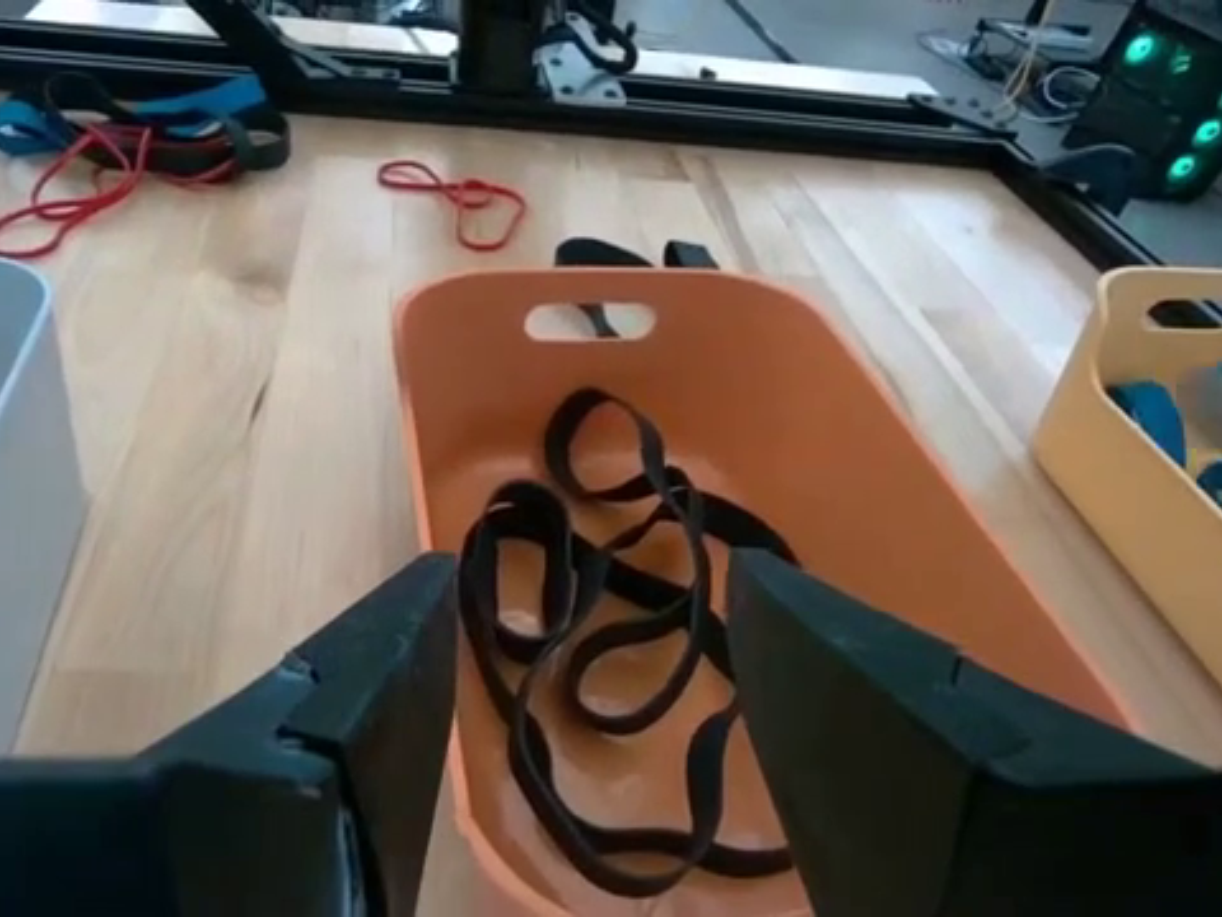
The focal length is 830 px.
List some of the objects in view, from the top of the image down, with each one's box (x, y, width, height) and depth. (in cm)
- black strap: [13, 71, 277, 107], 48.2 cm
- red cord: [377, 160, 150, 92], 47.8 cm
- orange plastic bin: [395, 270, 730, 647], 29.9 cm
- blue strap: [1107, 380, 79, 89], 34.4 cm
- black strap: [458, 390, 339, 507], 25.3 cm

